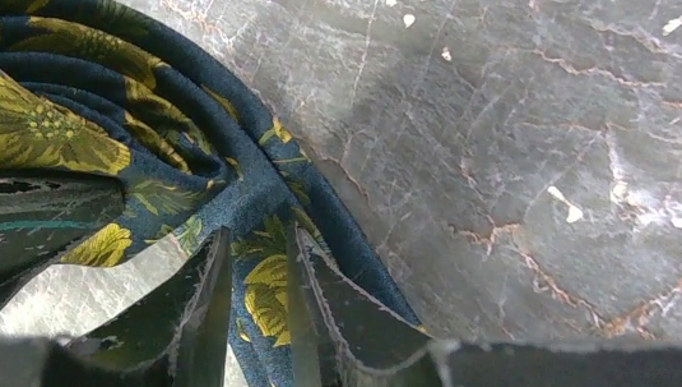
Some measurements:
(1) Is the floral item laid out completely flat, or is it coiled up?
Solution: Partly coiled, with loose ends
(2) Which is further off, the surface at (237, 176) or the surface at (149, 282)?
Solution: The surface at (149, 282)
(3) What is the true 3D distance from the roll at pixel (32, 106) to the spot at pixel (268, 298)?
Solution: 8.2cm
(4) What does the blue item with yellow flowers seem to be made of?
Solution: Fabric
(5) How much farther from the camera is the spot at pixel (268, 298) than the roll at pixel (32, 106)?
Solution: 6.0cm
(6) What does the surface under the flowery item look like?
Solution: It is a grey, marble-patterned surface with brownish veins and pale flecks.
